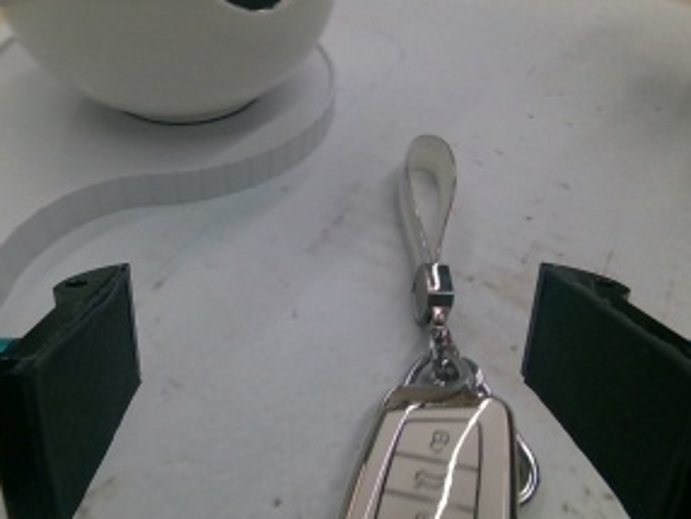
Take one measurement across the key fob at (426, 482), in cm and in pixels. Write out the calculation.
Real size ≈ 3.9 cm
Edge pixels: (353, 482), (515, 482)
Size in the image = 515 − 353 = 162 px
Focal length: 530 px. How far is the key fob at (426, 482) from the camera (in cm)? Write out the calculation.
Distance from the camera = focal length × real size / size in the image = 530 × 3.9 / 162 = 12.8 cm
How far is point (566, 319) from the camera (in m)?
0.095
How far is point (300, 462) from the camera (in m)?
0.148
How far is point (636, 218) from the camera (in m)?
0.222
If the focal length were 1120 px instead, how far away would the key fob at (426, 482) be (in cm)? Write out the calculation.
Distance from the camera = focal length × real size / size in the image = 1120 × 3.9 / 162 = 27.0 cm
